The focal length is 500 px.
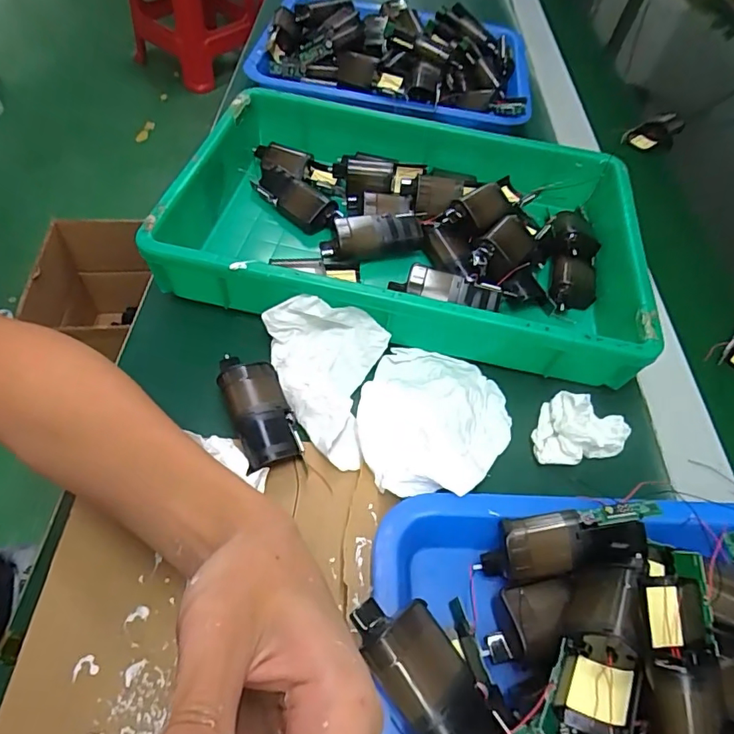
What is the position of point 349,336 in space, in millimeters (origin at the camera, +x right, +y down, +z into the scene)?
(-13, -23, 372)

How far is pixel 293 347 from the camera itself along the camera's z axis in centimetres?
36.8

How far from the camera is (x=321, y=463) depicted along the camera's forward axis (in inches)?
12.95

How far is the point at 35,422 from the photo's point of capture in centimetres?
28.3

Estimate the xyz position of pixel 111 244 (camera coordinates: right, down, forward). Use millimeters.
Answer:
(-584, -281, 1140)

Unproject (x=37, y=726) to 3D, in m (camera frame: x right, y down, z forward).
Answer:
(-0.157, 0.171, 0.241)

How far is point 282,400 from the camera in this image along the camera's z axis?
13.27 inches

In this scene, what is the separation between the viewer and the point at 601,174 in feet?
1.55

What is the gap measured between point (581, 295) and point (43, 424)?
40.6 centimetres

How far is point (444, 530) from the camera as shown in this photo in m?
0.30

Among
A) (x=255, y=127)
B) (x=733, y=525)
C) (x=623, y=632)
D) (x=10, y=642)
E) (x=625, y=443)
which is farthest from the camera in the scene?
(x=255, y=127)

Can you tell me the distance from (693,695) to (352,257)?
0.35 m

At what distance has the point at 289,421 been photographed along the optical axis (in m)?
0.33

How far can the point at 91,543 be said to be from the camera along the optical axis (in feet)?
0.96

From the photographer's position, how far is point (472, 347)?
1.241 ft

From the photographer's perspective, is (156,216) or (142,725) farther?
(156,216)

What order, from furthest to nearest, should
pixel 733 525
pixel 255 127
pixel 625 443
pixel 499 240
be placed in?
pixel 255 127, pixel 499 240, pixel 625 443, pixel 733 525

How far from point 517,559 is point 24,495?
114.7 cm

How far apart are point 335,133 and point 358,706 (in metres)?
0.50

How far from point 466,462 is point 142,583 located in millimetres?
199

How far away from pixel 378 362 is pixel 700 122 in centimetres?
124.5

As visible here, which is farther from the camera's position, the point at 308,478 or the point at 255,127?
the point at 255,127

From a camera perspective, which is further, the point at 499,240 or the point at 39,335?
the point at 499,240
